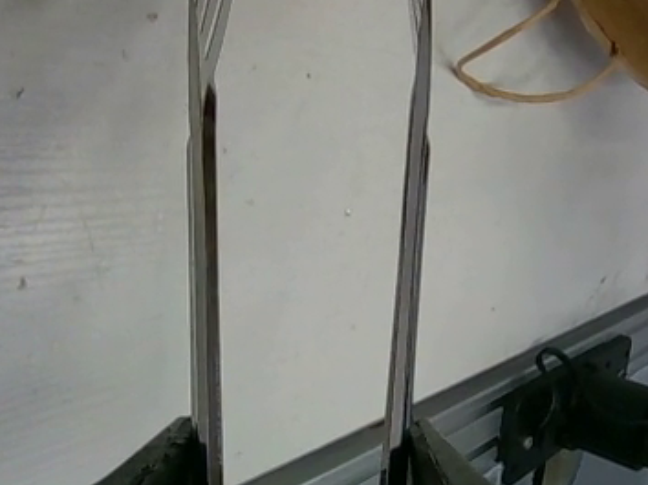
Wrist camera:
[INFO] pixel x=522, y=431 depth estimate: 47.8 cm
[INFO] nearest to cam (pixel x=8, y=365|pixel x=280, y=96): Pixel x=8, y=365
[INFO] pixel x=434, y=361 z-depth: 40.1 cm
